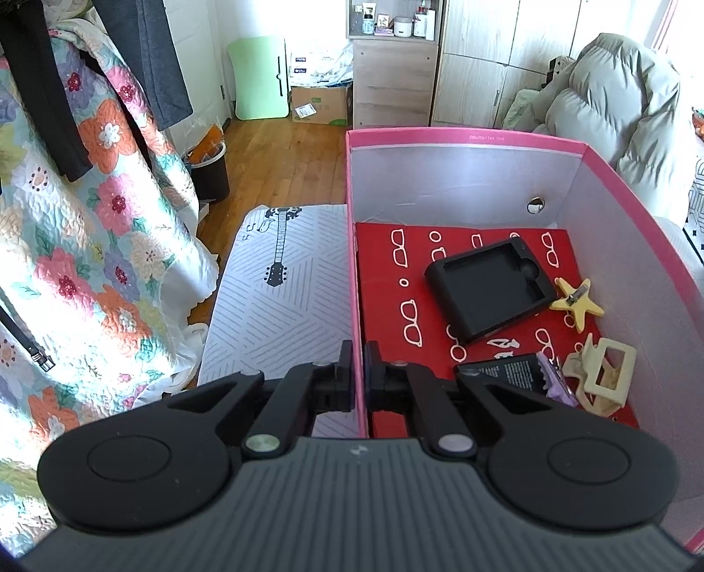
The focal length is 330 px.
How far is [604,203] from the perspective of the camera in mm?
200

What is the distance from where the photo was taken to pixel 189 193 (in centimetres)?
91.4

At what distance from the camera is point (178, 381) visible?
0.761 meters

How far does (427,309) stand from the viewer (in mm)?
213

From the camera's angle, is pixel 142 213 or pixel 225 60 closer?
pixel 142 213

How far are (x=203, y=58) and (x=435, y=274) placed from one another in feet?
6.467

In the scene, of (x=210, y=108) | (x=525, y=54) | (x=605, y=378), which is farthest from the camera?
(x=210, y=108)

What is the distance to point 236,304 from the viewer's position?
0.251 m

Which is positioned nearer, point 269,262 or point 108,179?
point 269,262

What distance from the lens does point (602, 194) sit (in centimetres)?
20.2

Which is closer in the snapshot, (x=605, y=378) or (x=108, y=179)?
(x=605, y=378)

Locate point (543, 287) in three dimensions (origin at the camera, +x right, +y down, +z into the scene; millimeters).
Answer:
(136, 11, 213)

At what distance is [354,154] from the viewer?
0.216m

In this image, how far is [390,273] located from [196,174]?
131.2 centimetres

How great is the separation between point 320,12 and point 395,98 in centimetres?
71.5

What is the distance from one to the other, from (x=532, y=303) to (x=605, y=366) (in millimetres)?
75

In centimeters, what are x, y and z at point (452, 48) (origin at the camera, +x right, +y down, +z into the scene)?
(49.6, -116.5, 135.2)

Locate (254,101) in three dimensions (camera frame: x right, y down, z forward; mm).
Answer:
(-699, -1162, 1926)

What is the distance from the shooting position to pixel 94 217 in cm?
57.8

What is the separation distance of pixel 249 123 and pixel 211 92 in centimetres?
38.1

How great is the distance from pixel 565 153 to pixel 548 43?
5.766 feet

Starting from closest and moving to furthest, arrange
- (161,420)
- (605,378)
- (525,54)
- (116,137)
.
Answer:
(161,420), (605,378), (116,137), (525,54)

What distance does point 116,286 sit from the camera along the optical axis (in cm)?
61.2
